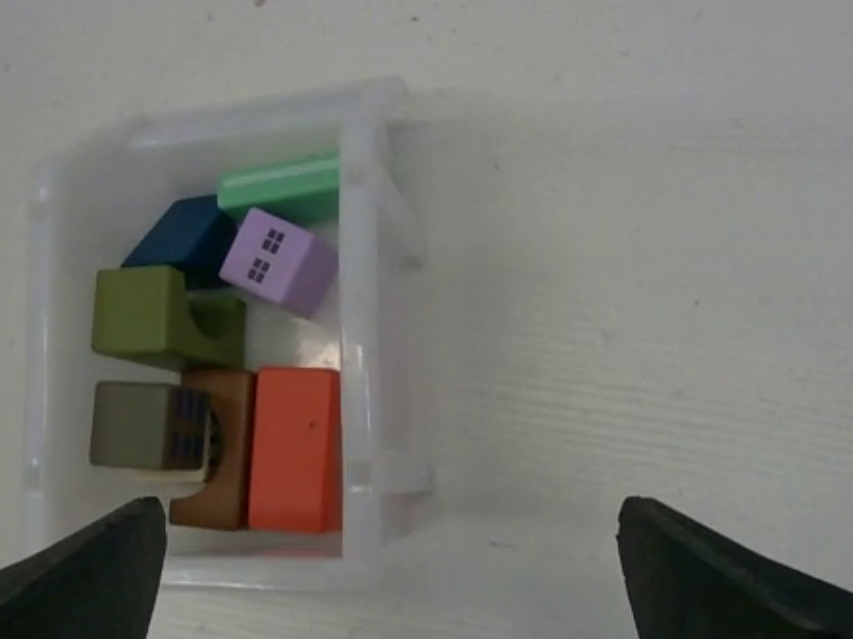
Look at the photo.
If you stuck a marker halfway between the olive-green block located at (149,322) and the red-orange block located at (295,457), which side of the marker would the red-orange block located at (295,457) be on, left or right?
Right

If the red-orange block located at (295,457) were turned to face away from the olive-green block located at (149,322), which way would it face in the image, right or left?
Right

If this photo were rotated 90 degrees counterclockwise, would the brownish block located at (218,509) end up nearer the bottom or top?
Bottom

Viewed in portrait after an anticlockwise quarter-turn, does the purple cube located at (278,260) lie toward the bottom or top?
Bottom

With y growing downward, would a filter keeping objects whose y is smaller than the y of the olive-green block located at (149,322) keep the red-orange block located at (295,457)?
No

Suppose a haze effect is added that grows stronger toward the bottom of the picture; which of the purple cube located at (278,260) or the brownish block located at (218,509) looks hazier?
The brownish block

